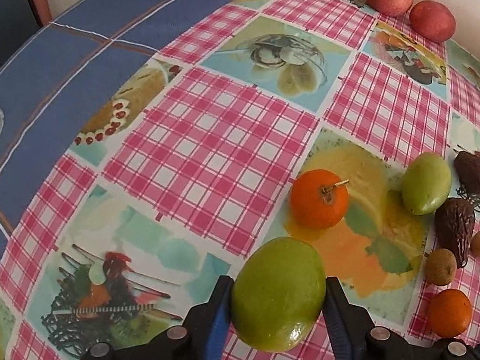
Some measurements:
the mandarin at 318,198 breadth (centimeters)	3.5
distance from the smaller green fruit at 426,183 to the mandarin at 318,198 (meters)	0.082
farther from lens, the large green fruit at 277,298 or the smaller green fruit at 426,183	smaller green fruit
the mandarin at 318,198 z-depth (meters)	0.143
